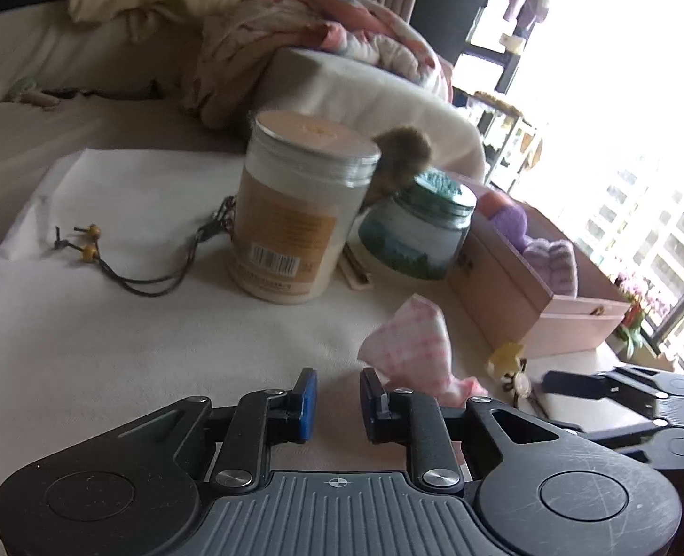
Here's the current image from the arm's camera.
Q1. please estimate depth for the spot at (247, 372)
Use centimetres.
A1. 16.9 centimetres or so.

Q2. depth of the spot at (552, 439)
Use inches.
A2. 2.6 inches.

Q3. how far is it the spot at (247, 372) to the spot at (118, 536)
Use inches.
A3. Estimated: 5.2 inches.

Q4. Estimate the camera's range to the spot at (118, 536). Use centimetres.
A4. Around 3.7 centimetres.

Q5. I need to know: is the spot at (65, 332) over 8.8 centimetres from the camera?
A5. Yes.

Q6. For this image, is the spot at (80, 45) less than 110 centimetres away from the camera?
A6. Yes.

